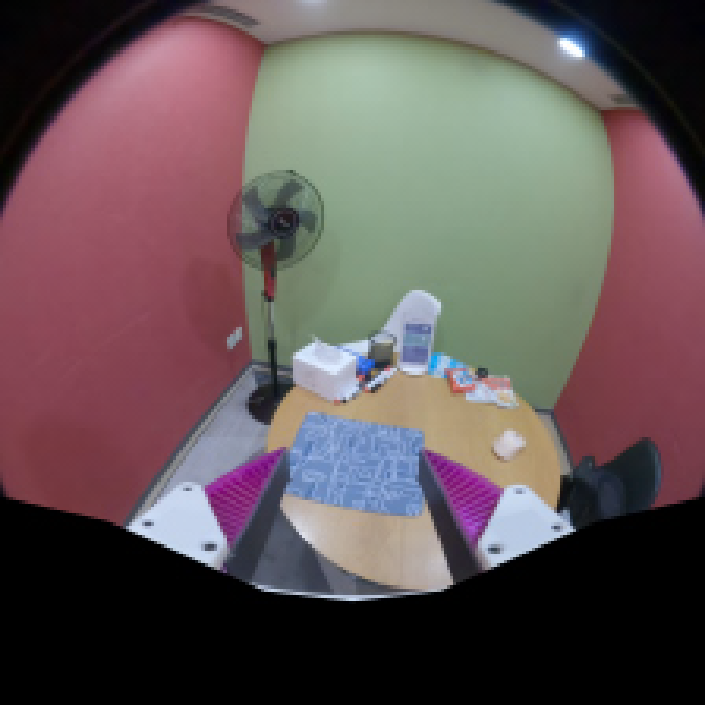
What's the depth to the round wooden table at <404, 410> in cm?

73

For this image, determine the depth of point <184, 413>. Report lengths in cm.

132

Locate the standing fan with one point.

<281, 221>

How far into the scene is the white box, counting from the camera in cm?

71

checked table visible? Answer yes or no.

no

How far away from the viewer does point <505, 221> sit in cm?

123

